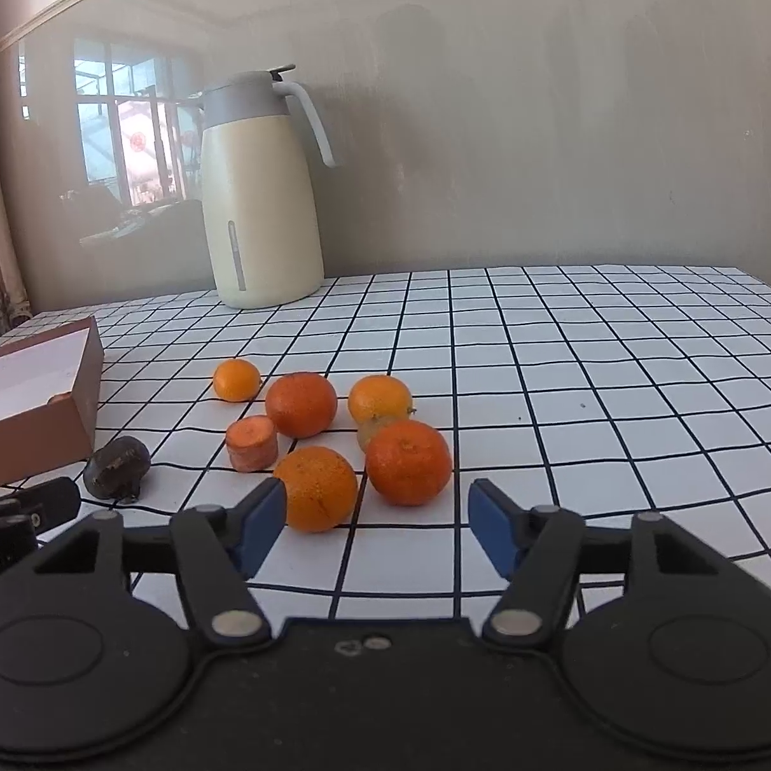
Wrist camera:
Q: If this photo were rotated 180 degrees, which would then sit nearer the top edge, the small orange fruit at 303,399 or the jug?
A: The small orange fruit.
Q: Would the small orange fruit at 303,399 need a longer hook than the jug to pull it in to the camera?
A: No.
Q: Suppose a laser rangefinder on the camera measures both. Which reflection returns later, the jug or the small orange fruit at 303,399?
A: The jug.
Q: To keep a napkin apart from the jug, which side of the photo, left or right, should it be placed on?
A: Right.
